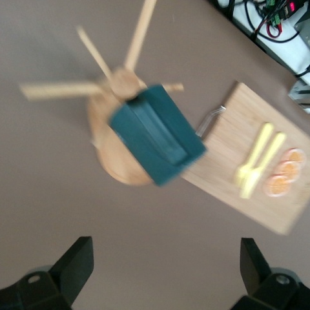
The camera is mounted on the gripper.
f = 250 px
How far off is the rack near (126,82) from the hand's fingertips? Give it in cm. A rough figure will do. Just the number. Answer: 14
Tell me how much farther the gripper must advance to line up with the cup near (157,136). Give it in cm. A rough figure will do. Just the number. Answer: 7
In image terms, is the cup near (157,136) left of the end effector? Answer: yes
